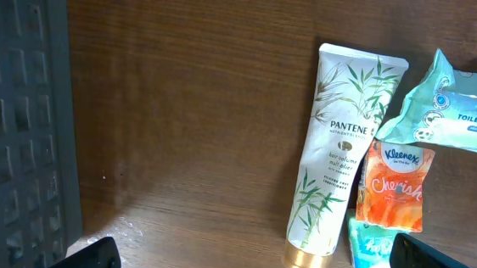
Prompt: Suppose you drive the end effector forward by 40 cm. Would you still come up short of the Pantene tube at (x=359, y=76)? (yes/no)
Response: No

Prompt: Distance between end-effector fingertips and the orange tissue pack at (x=396, y=162)? Answer in a sentence.
Response: Measured at the fingertips, my distance to the orange tissue pack at (x=396, y=162) is 19.0 cm.

Prompt: Please state the horizontal and vertical adjustment that aligns the gripper's axis with the Pantene tube at (x=359, y=76). Answer in a sentence.
Response: In its own frame, the gripper should go toward the Pantene tube at (x=359, y=76) by 8.8 cm to the right and 2.8 cm up.

Prompt: How far apart are the fingertips and the thin green packet at (x=464, y=109)? Answer in a sentence.
Response: The thin green packet at (x=464, y=109) lies roughly 20.8 cm from the fingertips.

